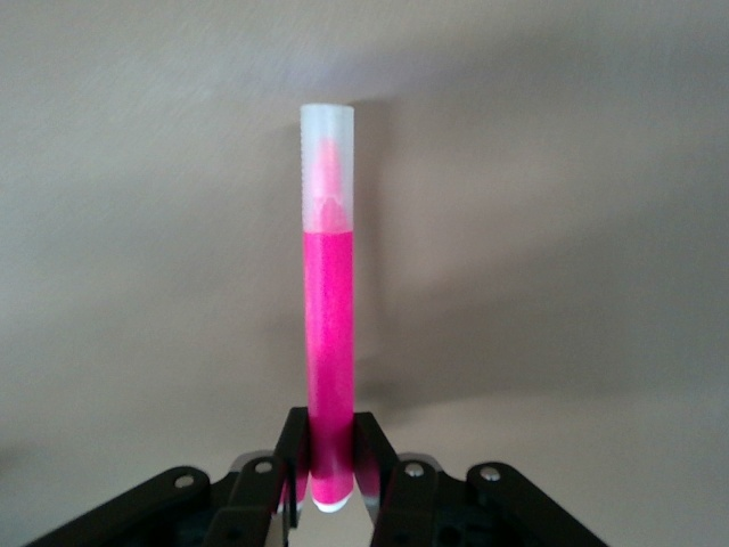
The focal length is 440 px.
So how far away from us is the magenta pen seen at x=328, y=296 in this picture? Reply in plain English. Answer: Approximately 130 mm.
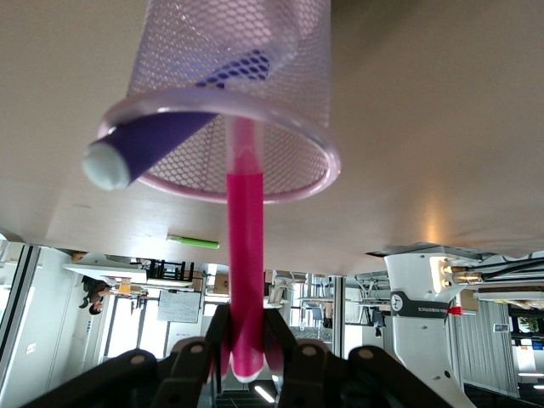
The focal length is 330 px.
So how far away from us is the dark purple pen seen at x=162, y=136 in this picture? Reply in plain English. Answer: Approximately 103 mm.
